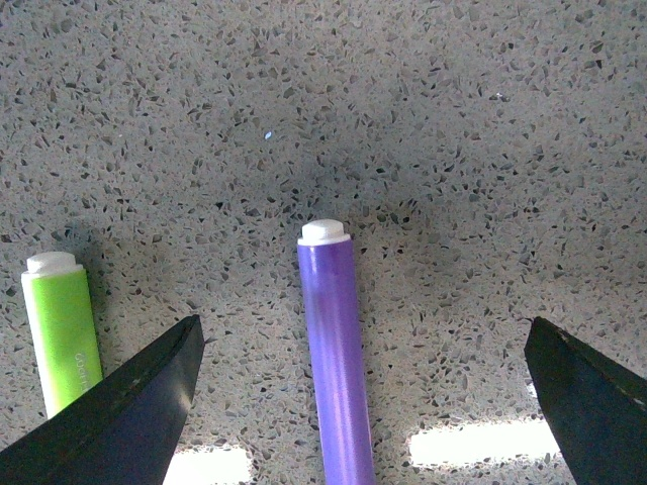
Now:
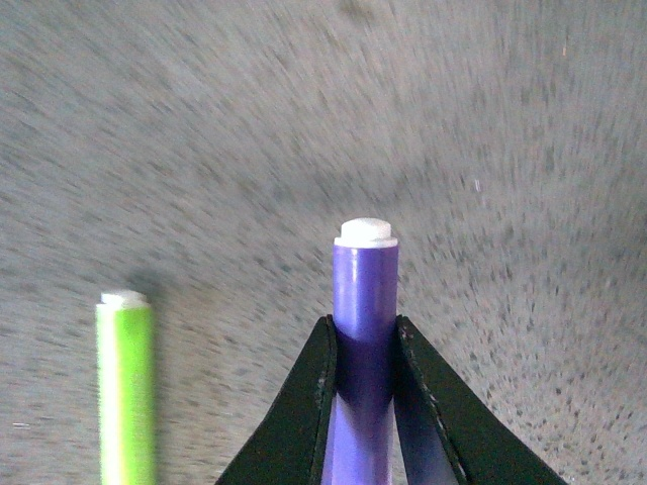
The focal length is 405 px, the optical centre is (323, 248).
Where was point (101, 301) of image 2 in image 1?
[25, 268]
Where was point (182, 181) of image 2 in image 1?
[111, 104]
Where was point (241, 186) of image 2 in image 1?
[189, 108]
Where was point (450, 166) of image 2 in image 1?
[463, 70]
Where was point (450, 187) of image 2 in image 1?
[462, 99]
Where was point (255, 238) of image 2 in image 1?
[212, 177]
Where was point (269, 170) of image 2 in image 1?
[224, 84]
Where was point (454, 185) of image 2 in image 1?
[468, 96]
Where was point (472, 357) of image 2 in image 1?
[487, 313]
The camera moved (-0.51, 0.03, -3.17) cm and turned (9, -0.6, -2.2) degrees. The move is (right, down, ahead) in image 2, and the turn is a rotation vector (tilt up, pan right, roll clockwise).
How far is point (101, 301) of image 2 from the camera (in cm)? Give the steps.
Same point in image 1: (25, 268)
Lens distortion: small
Corrected for the turn = (25, 268) rotated by (-9, 0.6, 2.2) degrees = (24, 321)
Shift in x = 24 - 101 = -77 px
Pixels from centre = 24 - 323 = -299 px
Depth = (focal length * move right - pixels from centre * move ahead) / shift = (405 * (-0.51) - (-299) * (-3.17)) / (-77) = (-206.55 - 947.83) / (-77) = -1154.38 / (-77) = 15.0 cm
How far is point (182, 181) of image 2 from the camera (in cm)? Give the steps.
Same point in image 1: (111, 104)
Lens distortion: small
Corrected for the turn = (111, 104) rotated by (-9, 0.6, 2.2) degrees = (130, 166)
Shift in x = 130 - 182 = -52 px
Pixels from centre = 130 - 323 = -193 px
Depth = (focal length * move right - pixels from centre * move ahead) / shift = (405 * (-0.51) - (-193) * (-3.17)) / (-52) = (-206.55 - 611.81) / (-52) = -818.36 / (-52) = 15.7 cm
